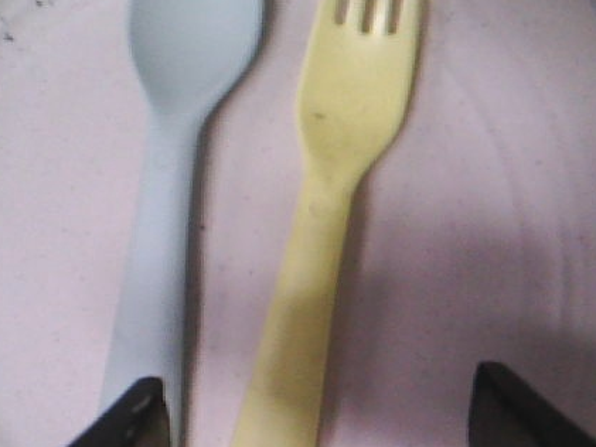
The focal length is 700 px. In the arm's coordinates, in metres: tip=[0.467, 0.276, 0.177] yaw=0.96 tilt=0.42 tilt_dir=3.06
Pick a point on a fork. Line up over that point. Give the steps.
Fork: pixel (320, 265)
Where the gripper would land: (374, 373)
Error right in the image ≈ -0.010 m
Error up in the image ≈ 0.025 m
Image right, in the arm's axes = (cos(yaw), sin(yaw)) = (cos(0.96), sin(0.96)) = (0.574, 0.819)
Image up, in the arm's axes = (-sin(yaw), cos(yaw)) = (-0.819, 0.574)
Move = error right * image right + error up * image up = -0.010 * (0.574, 0.819) + 0.025 * (-0.819, 0.574) = (-0.026, 0.006) m
Target = tip + move = (0.467, 0.276) + (-0.026, 0.006) = (0.441, 0.282) m
Distance to move = sqrt((-0.026)^2 + 0.006^2) = 0.027 m
Lined up before moving (within 0.02 m)? 0.027 >= 0.02, so no
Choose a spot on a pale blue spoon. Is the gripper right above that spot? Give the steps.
Pale blue spoon: pixel (181, 123)
Where the gripper would land: (374, 373)
Error right in the image ≈ -0.040 m
Error up in the image ≈ 0.057 m
Image right, in the arm's axes = (cos(yaw), sin(yaw)) = (cos(0.96), sin(0.96)) = (0.574, 0.819)
Image up, in the arm's axes = (-sin(yaw), cos(yaw)) = (-0.819, 0.574)
Move = error right * image right + error up * image up = -0.040 * (0.574, 0.819) + 0.057 * (-0.819, 0.574) = (-0.070, 0.000) m
Target = tip + move = (0.467, 0.276) + (-0.070, 0.000) = (0.397, 0.276) m
Distance to move = sqrt((-0.070)^2 + 0.000^2) = 0.070 m
Lined up (within 0.02 m)? 0.070 >= 0.02, so no
